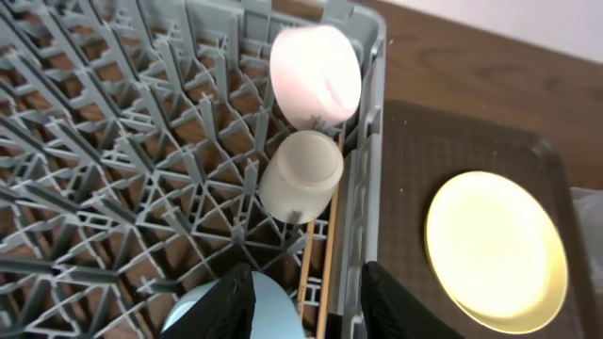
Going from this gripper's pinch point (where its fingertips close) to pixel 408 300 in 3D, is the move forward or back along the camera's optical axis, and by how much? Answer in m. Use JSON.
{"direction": "back", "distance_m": 0.028}

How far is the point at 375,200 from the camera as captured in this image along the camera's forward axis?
0.263 m

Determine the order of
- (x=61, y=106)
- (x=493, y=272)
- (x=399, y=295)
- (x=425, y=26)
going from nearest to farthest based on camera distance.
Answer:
(x=399, y=295) → (x=61, y=106) → (x=493, y=272) → (x=425, y=26)

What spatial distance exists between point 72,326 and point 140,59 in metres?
0.286

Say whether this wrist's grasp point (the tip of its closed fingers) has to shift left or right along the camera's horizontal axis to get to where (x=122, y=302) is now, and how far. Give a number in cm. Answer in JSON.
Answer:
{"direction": "left", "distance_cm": 15.9}

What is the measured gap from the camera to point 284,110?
304mm

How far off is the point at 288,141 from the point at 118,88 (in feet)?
0.746

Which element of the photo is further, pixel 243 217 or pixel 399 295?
pixel 243 217

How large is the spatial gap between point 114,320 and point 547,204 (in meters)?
0.531

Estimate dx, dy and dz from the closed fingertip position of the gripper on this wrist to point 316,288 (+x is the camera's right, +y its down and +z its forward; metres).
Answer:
(0.013, 0.085, 0.211)

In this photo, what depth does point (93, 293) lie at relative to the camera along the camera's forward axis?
0.901 feet

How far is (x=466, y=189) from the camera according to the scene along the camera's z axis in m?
0.393

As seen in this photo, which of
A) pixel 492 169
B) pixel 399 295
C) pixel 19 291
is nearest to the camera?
pixel 399 295

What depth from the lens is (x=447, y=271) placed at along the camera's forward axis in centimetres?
35.3

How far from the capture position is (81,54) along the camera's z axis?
328 millimetres

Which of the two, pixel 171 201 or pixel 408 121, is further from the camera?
pixel 408 121

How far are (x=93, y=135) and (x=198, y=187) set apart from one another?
0.127 metres

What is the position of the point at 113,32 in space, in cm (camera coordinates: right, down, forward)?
(-19.2, -13.8, 30.5)

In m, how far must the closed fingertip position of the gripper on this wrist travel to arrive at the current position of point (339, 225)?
0.231

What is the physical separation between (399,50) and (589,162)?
0.340m

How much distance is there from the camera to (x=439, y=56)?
490 mm

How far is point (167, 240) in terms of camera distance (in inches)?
11.67

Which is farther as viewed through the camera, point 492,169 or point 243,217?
point 492,169

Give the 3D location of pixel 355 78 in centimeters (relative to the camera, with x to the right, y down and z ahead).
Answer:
(5.5, -9.7, 32.5)

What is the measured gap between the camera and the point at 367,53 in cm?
36.4

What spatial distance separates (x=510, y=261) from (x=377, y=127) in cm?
24.9

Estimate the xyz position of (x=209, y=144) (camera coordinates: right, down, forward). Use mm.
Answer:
(-107, -29, 347)
